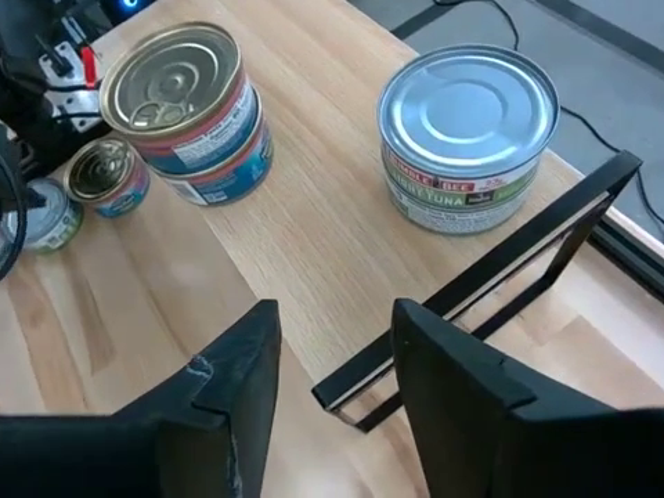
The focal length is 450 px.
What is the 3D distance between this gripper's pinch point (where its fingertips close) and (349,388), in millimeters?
108

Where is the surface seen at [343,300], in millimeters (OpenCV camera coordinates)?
(6, 30, 260)

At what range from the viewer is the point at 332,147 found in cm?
30.9

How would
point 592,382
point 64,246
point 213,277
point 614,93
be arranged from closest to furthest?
point 592,382 → point 213,277 → point 64,246 → point 614,93

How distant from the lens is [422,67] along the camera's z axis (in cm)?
24.4

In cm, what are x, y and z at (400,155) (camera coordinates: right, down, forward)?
(3.3, -4.5, 22.2)

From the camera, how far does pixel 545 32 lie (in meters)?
1.649

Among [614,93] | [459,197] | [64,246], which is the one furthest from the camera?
[614,93]

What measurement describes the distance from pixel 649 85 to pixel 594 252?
1.432m

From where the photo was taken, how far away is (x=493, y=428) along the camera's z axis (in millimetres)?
65

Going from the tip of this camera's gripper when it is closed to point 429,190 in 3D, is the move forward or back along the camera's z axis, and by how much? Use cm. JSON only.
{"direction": "forward", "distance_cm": 12.0}

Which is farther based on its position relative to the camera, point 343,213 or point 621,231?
point 621,231

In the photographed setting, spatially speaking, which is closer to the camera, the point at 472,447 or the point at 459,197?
the point at 472,447

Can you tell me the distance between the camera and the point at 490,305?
0.394 meters

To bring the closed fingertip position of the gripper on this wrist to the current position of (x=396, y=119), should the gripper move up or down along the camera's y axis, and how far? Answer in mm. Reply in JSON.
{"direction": "up", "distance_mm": 84}

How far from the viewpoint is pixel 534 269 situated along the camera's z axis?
39.9 cm

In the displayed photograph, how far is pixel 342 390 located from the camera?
0.680ft

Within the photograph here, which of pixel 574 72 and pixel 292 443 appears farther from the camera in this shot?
pixel 574 72

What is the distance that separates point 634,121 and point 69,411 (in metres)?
1.650

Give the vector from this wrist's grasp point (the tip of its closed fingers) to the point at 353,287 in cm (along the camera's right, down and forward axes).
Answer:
(0.9, 0.4, 15.3)

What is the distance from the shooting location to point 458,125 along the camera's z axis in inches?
8.87

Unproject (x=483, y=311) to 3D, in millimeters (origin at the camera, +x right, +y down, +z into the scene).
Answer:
(128, 53, 392)

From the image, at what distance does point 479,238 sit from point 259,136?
0.145 m

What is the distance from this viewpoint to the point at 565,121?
147.6 centimetres

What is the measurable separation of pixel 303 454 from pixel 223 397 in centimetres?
33.8

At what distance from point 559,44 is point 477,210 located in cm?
169.9

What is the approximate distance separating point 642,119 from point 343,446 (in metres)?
1.526
